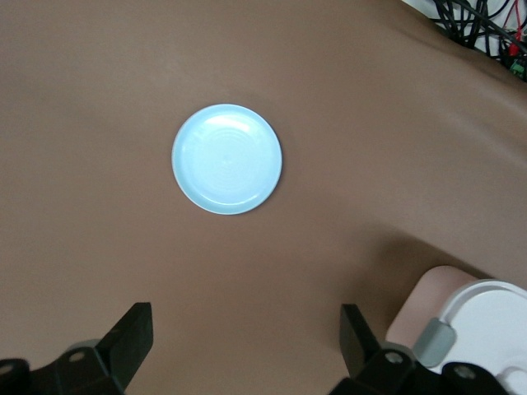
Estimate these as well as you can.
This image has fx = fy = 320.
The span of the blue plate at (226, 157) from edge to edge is 18.9 cm.
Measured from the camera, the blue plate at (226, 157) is 55.1 cm away.
